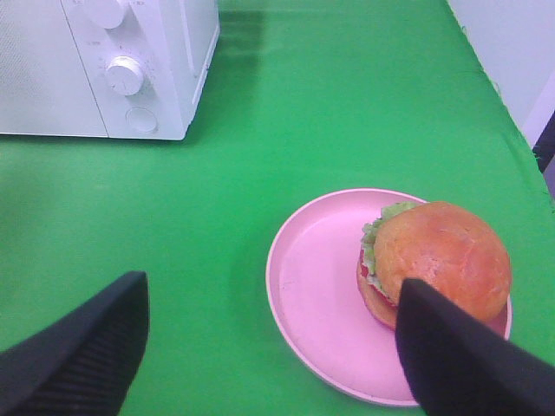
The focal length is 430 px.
What's the depth of the burger in this frame? No need to be exact. Say it as you would aloud.
three hundred twelve millimetres

